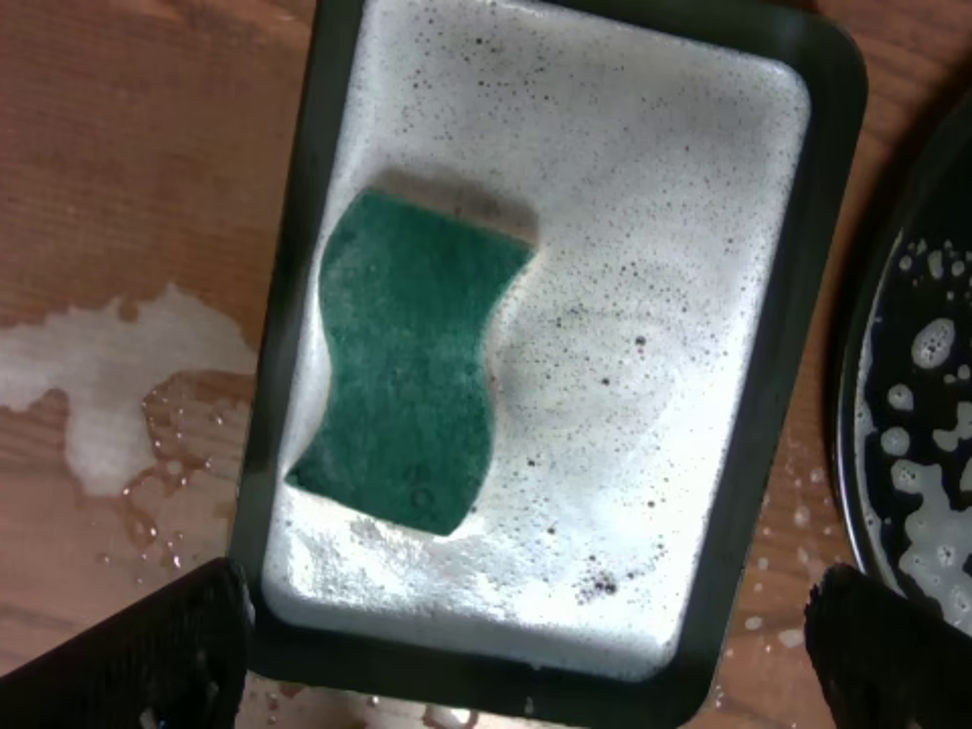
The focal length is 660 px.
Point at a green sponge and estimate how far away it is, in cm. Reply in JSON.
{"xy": [420, 270], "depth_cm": 23.1}
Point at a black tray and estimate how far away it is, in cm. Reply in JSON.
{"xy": [312, 657], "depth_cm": 25.4}
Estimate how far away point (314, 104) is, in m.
0.228
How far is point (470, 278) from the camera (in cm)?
23.4
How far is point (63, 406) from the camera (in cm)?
26.1
